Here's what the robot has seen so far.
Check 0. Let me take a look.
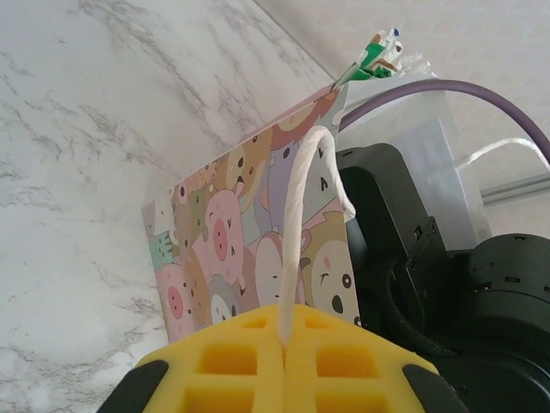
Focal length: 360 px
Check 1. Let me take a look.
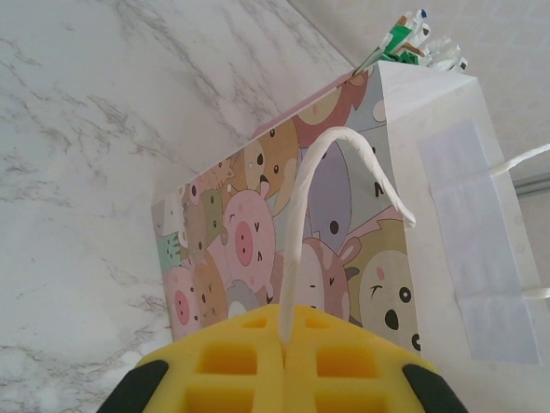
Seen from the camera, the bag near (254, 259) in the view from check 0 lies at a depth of 9 inches.
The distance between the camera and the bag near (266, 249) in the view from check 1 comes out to 8 inches.
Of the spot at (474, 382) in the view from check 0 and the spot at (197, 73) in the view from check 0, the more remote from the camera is the spot at (197, 73) in the view from check 0.
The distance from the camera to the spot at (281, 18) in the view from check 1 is 22 inches.
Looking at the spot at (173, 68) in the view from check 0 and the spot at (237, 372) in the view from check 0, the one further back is the spot at (173, 68) in the view from check 0.
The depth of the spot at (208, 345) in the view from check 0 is 3 inches.
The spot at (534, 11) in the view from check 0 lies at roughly 21 inches from the camera.
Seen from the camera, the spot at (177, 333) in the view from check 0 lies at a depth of 13 inches.
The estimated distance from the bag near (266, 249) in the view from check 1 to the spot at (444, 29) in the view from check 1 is 22 inches.
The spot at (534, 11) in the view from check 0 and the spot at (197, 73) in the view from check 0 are 20 inches apart.
